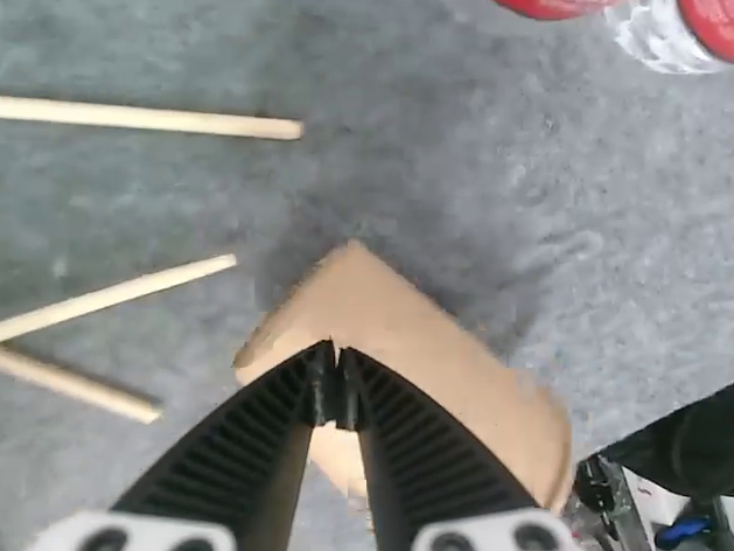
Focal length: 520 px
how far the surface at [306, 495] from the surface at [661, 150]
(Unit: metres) Around 0.191m, point to point.
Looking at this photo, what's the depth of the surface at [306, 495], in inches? The depth is 8.2in.
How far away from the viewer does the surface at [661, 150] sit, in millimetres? Roughly 198mm.
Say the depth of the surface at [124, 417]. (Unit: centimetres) Roughly 18.6cm from the viewpoint.
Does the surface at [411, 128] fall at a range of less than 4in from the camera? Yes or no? no
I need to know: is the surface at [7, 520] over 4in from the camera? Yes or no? yes
